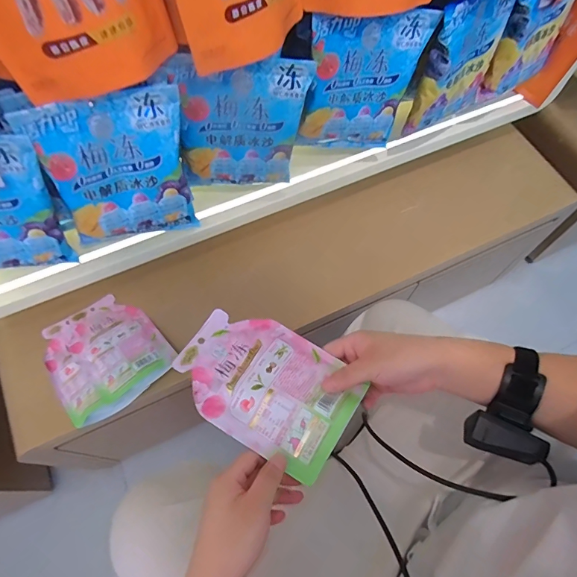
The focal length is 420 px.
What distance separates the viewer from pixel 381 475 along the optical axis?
1.604ft

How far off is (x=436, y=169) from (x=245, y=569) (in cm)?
82.2

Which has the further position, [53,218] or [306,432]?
[53,218]

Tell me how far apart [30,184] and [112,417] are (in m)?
0.370

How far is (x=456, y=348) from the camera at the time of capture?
16.34 inches

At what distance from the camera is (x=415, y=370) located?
41.9cm

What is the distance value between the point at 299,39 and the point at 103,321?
1.773ft

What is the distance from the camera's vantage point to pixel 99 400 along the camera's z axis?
25.46 inches

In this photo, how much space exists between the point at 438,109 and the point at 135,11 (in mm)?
480

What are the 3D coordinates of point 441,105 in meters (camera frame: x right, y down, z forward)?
(0.245, -0.292, 0.677)

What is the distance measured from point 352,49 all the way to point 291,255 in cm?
45.7

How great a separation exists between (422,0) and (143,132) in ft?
1.253

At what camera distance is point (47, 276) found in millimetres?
695

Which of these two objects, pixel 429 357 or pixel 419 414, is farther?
pixel 419 414

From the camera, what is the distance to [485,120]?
33.69 inches

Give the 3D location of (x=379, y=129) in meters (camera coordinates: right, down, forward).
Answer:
(0.148, -0.258, 0.687)

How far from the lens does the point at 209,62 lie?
447 mm

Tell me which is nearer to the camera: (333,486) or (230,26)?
(230,26)

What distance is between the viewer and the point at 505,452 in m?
0.402

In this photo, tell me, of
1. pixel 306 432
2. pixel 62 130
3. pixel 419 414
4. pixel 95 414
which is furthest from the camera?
pixel 95 414

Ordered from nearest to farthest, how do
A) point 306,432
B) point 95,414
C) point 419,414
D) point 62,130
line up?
point 306,432 < point 62,130 < point 419,414 < point 95,414

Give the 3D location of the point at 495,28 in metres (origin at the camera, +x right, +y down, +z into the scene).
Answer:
(0.311, -0.390, 0.638)

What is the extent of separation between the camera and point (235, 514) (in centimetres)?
34.8
